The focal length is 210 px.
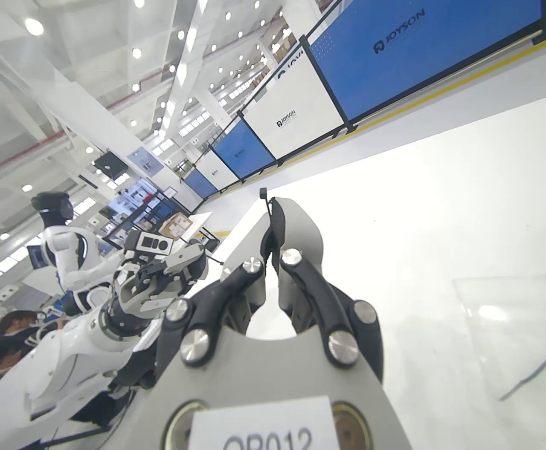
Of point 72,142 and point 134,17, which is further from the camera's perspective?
point 72,142

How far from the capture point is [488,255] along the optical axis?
0.649 ft

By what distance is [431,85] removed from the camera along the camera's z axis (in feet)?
5.791

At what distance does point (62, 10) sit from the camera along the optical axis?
3.281m

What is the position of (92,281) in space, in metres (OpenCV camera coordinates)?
(-1.198, 0.427, 1.227)

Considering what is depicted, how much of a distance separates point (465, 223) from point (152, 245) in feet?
1.489

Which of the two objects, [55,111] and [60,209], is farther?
[55,111]

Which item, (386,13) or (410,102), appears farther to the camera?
(410,102)

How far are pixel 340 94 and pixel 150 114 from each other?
5.955 m

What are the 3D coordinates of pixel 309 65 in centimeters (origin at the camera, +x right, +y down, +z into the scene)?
(36.2, -165.0, 210.2)

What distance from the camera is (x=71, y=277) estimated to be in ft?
3.786

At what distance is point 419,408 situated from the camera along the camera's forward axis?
0.506ft

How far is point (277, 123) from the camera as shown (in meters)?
2.822

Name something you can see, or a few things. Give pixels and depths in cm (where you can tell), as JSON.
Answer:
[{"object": "cardboard box", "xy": [177, 226], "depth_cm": 176.4}, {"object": "clear plastic sheet", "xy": [504, 324]}, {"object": "zip tie", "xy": [262, 194]}]

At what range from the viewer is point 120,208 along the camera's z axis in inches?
167.16

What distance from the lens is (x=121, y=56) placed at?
15.140 ft

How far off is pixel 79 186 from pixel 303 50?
6400 millimetres

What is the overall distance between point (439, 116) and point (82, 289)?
291.4 centimetres
